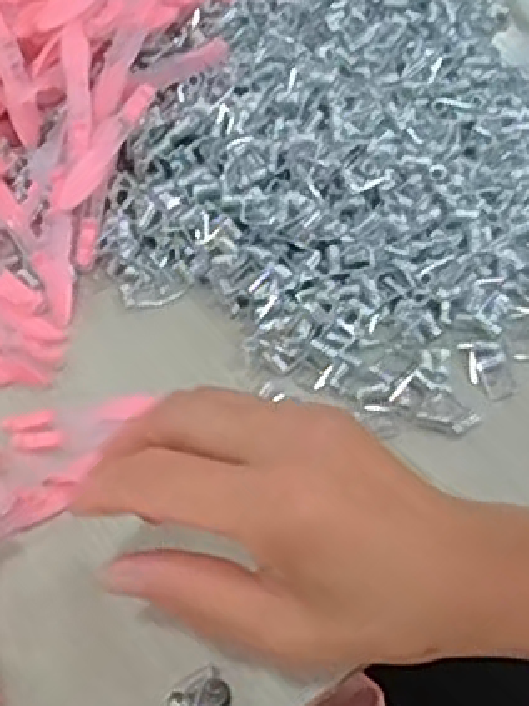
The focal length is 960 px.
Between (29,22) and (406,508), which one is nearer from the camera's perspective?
(406,508)

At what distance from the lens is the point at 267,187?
18.46 inches

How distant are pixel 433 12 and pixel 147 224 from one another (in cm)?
22.3

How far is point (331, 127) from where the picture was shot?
475 millimetres

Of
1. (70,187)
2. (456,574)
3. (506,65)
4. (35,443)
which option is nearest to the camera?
(456,574)

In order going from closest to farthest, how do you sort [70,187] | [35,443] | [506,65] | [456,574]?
[456,574]
[35,443]
[70,187]
[506,65]

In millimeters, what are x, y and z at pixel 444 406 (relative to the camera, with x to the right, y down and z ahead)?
(81, 25, 439)

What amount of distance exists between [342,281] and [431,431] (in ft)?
0.27

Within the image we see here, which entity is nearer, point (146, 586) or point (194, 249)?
point (146, 586)

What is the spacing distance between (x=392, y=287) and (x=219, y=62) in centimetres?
15.1

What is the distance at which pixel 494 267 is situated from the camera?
47.4cm

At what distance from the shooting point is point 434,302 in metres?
0.46

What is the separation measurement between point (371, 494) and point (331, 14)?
347 mm

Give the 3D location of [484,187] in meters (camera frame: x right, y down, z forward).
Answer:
(0.109, -0.081, 0.494)

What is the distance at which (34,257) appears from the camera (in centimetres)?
47.7

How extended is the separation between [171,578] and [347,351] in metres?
0.18

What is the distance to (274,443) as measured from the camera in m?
0.29

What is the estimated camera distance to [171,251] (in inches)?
18.67

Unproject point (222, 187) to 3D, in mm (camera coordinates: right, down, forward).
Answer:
(-21, -79, 472)

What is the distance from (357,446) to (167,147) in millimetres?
249

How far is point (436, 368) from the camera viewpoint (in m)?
0.45

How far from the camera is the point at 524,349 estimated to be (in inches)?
17.79

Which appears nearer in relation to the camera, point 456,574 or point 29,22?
point 456,574
